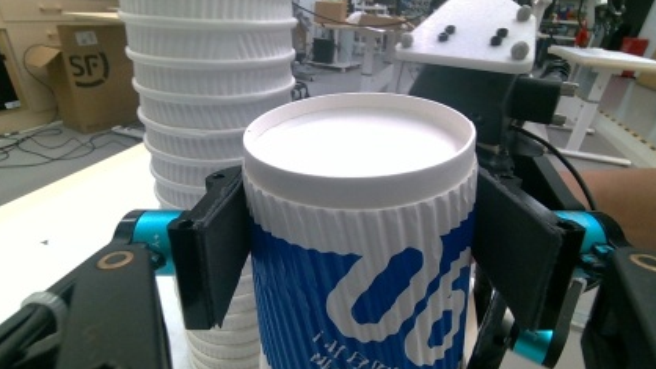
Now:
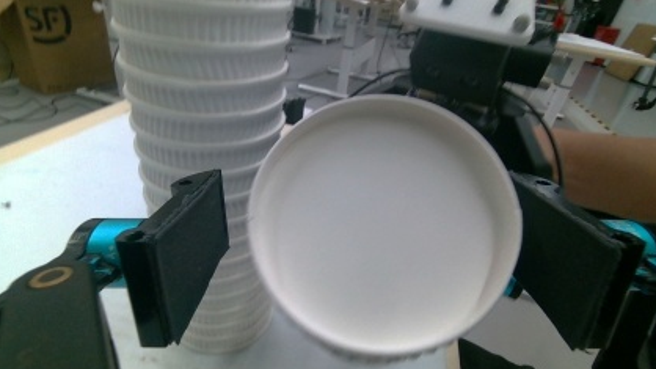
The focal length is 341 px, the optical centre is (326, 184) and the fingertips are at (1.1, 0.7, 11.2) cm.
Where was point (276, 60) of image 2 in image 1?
[281, 105]
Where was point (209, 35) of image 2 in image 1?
[217, 89]
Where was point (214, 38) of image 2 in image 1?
[221, 92]
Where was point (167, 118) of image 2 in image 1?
[181, 164]
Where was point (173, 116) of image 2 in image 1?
[187, 163]
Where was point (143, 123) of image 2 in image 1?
[161, 169]
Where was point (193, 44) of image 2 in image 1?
[203, 98]
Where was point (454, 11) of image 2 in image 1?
[451, 45]
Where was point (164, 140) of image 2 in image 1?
[179, 185]
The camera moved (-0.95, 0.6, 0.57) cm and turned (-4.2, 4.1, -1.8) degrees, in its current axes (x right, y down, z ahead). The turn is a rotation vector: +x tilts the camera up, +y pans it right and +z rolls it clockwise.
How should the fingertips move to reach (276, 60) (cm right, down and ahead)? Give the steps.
Match in image 1: (281, 105)
Lens distortion: small
Without the rotation = (281, 105) rotated by (4.2, -4.1, 1.8) degrees = (258, 75)
Parallax in x = 258 - 276 = -18 px
Pixels from centre = 258 - 326 = -68 px
Depth = (focal length * move right - pixels from centre * move ahead) / parallax = (341 * (-0.95) - (-68) * 0.57) / (-18) = (-323.95 - (-38.76)) / (-18) = -285.19 / (-18) = 15.8 cm
Right of the camera = (x - centre x) * depth / focal length = (276 - 326) * 15.8 / 341 = -2.3 cm
Down from the camera = (y - centre y) * depth / focal length = (60 - 184) * 15.8 / 341 = -5.7 cm
Offset = (right, down, depth) - fingertips = (-2.3, -5.7, 15.8) - (1.1, 0.7, 11.2) = (-3.4, -6.4, 4.6) cm
If I closed now, would that point be between the fingertips? no
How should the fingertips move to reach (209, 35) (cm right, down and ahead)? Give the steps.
Match in image 1: (217, 89)
Lens distortion: small
Without the rotation = (217, 89) rotated by (4.2, -4.1, 1.8) degrees = (190, 55)
Parallax in y = 55 - 35 = 20 px
Pixels from centre = 55 - 184 = -129 px
Depth = (focal length * move down - pixels from centre * move ahead) / parallax = (341 * 0.6 - (-129) * 0.57) / 20 = (204.6 - (-73.53)) / 20 = 278.13 / 20 = 13.9 cm
Right of the camera = (x - centre x) * depth / focal length = (209 - 326) * 13.9 / 341 = -4.8 cm
Down from the camera = (y - centre y) * depth / focal length = (35 - 184) * 13.9 / 341 = -6.1 cm
Offset = (right, down, depth) - fingertips = (-4.8, -6.1, 13.9) - (1.1, 0.7, 11.2) = (-5.9, -6.8, 2.7) cm
If I closed now, would that point be between the fingertips? no
